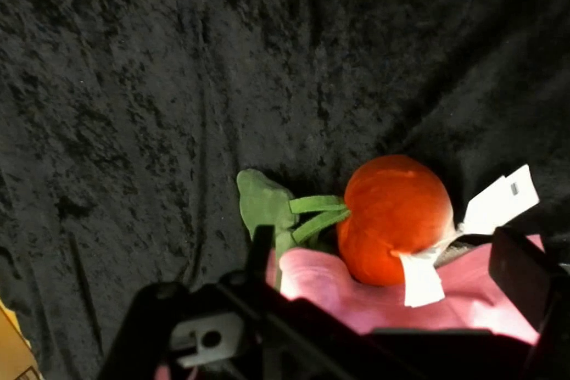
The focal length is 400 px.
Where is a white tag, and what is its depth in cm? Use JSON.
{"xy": [508, 197], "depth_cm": 25.9}
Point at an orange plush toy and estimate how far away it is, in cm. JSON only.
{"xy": [398, 221], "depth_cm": 22.0}
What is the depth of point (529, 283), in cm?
13.3
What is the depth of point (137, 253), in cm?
42.5
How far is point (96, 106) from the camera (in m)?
0.366
